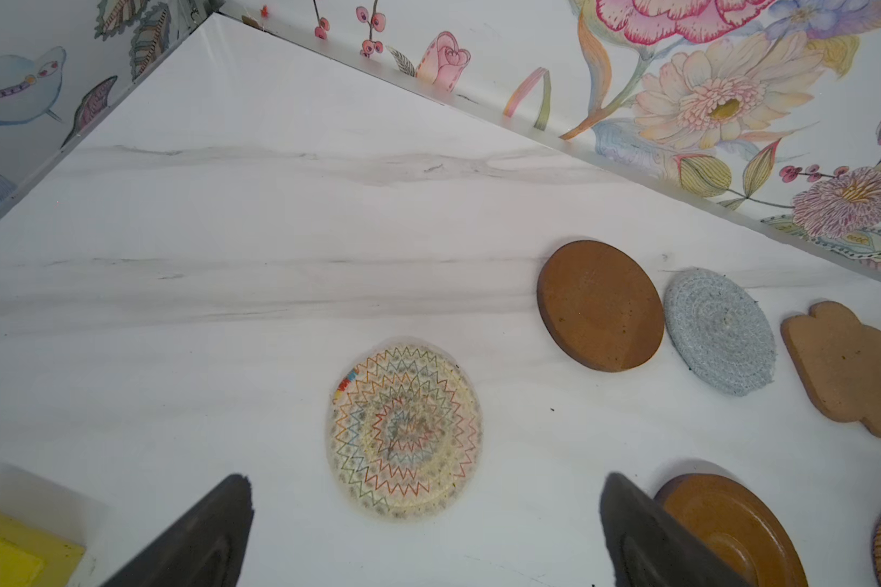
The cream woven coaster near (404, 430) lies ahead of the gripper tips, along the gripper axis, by 4 in.
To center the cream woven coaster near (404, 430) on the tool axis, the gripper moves 1 in to the left and 4 in down.
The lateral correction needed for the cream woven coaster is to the left.
